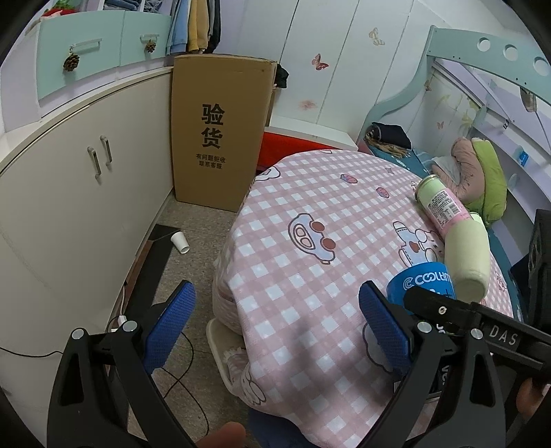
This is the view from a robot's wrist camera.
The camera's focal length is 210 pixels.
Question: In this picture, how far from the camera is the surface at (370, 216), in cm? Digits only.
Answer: 28

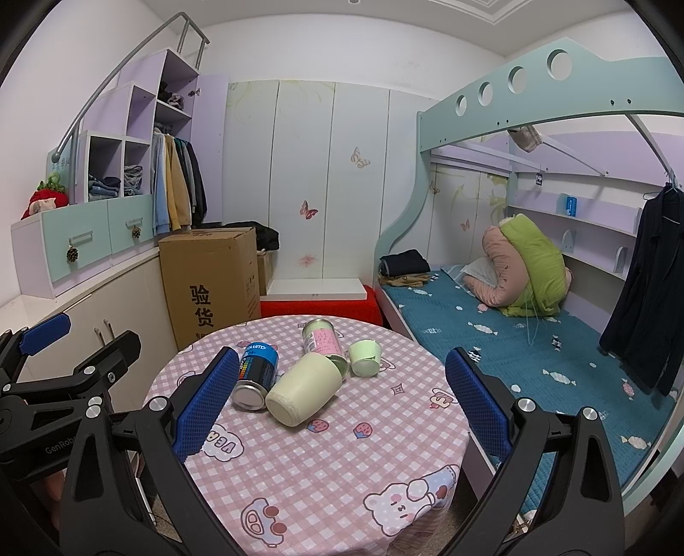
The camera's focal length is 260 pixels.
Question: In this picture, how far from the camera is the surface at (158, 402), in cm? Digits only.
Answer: 6

